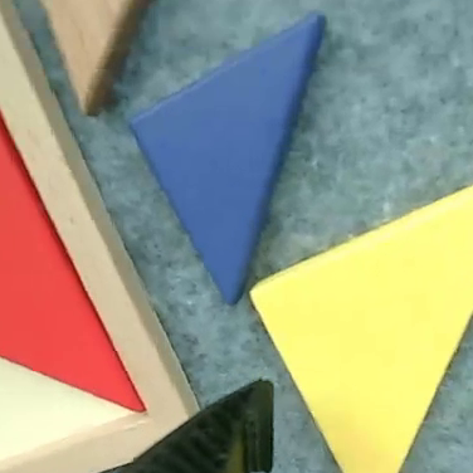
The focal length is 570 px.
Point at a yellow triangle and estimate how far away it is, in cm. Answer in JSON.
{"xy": [395, 330], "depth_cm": 13.0}
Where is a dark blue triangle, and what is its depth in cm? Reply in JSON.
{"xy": [229, 145], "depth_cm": 12.2}
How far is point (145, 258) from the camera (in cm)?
14.1
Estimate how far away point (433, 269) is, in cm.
12.5
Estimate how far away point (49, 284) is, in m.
0.14
